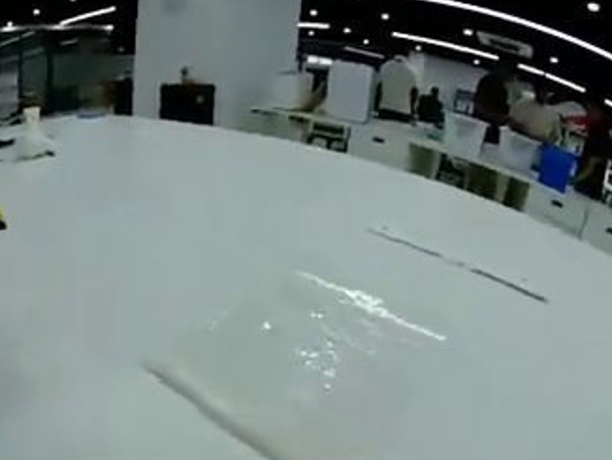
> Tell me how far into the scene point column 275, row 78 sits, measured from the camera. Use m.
Close to 2.664 metres.
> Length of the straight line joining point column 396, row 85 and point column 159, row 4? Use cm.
Straight line: 245.9 centimetres.
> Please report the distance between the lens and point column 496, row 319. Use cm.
Roughly 41.3 centimetres.
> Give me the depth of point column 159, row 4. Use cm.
268.0 centimetres from the camera.
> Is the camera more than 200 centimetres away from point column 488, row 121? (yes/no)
Yes.
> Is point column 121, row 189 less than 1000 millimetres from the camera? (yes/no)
Yes.
